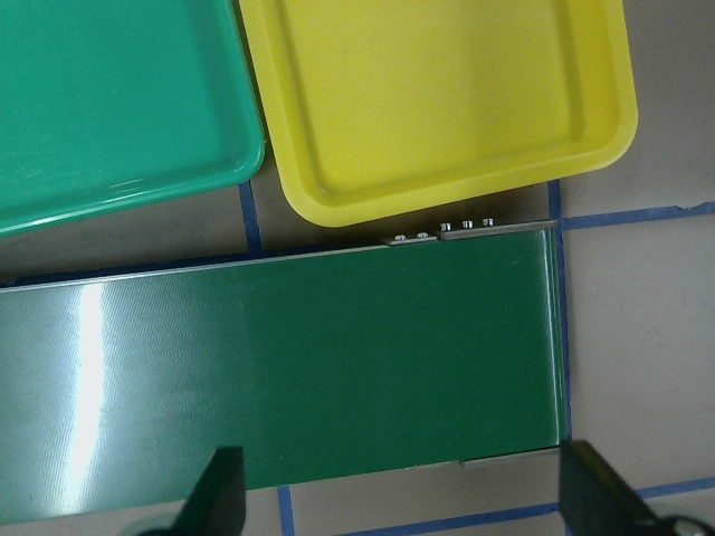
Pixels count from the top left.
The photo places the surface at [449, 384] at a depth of 13.7 in.
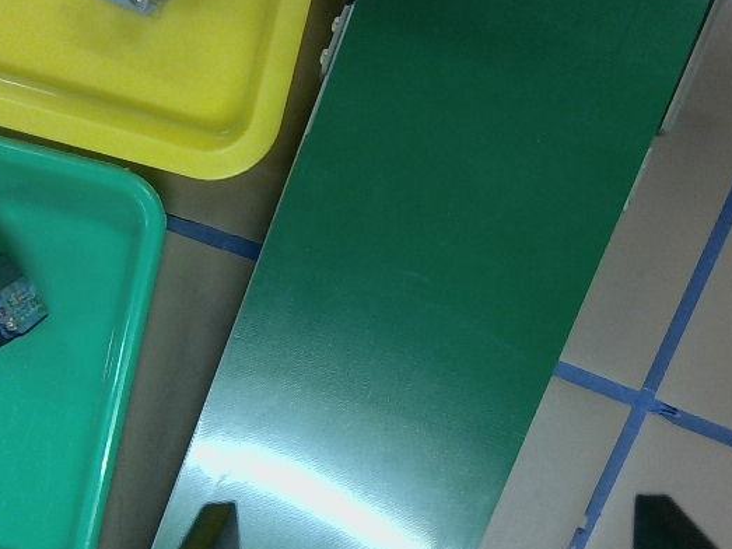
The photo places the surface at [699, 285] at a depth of 15.1 in.
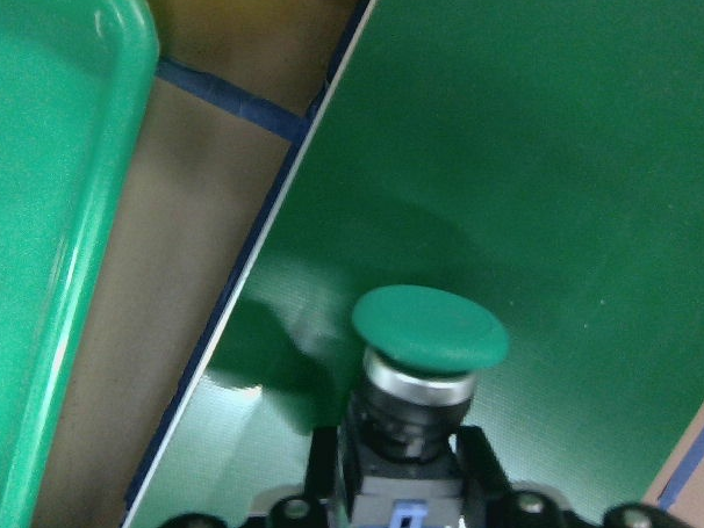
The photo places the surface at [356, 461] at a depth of 5.3 in.
